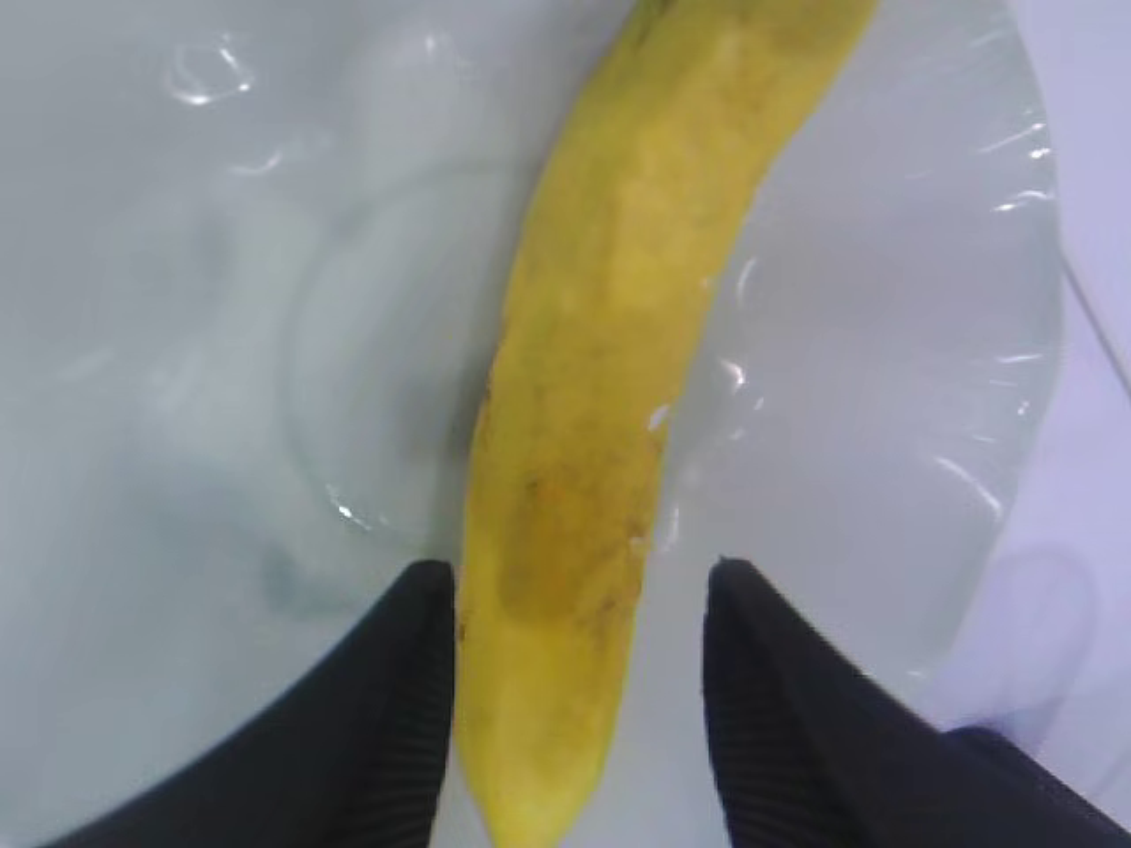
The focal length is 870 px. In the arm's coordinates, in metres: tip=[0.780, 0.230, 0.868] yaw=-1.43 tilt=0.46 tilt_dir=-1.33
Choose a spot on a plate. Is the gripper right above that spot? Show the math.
Plate: pixel (265, 198)
Where the gripper would land: (414, 432)
Error right in the image: about -0.025 m
Error up in the image: about 0.051 m
Image right, in the arm's axes = (cos(yaw), sin(yaw)) = (cos(-1.43), sin(-1.43)) = (0.140, -0.990)
Image up, in the arm's axes = (-sin(yaw), cos(yaw)) = (0.990, 0.140)
Move = error right * image right + error up * image up = -0.025 * (0.140, -0.990) + 0.051 * (0.990, 0.140) = (0.047, 0.032) m
New position = tip + move = (0.780, 0.230) + (0.047, 0.032) = (0.827, 0.262) m
Distance to move = sqrt(0.047^2 + 0.032^2) = 0.057 m
Lined up (within 0.02 m)? 0.057 >= 0.02, so no
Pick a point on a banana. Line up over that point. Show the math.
Banana: pixel (704, 87)
Where the gripper would land: (414, 432)
Error right in the image: about 0.038 m
Error up in the image: about 0.071 m
Image right, in the arm's axes = (cos(yaw), sin(yaw)) = (cos(-1.43), sin(-1.43)) = (0.140, -0.990)
Image up, in the arm's axes = (-sin(yaw), cos(yaw)) = (0.990, 0.140)
Move = error right * image right + error up * image up = 0.038 * (0.140, -0.990) + 0.071 * (0.990, 0.140) = (0.076, -0.028) m
New position = tip + move = (0.780, 0.230) + (0.076, -0.028) = (0.856, 0.202) m
Distance to move = sqrt(0.076^2 + (-0.028)^2) = 0.081 m
Lined up to begin with (within 0.02 m)? 0.081 >= 0.02, so no
